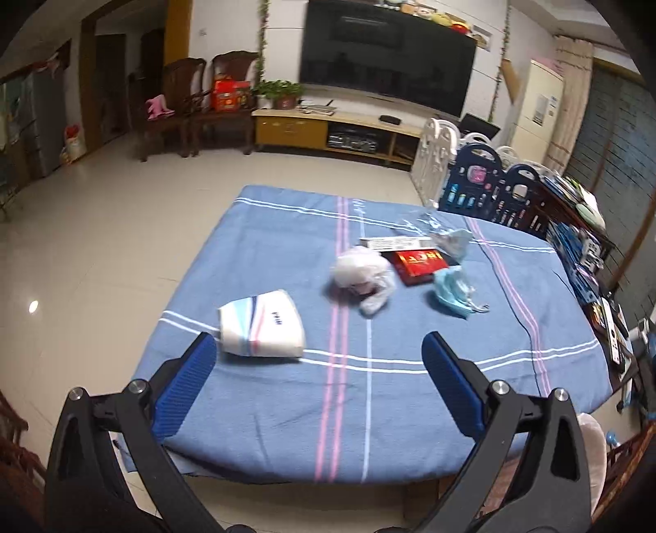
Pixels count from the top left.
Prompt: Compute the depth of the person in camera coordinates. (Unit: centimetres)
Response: I don't see a person.

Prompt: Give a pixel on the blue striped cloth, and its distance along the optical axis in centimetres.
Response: (286, 402), 22.5 centimeters

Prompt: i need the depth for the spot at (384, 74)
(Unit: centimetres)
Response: 180.4 centimeters from the camera.

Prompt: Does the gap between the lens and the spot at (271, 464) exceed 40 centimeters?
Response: Nope

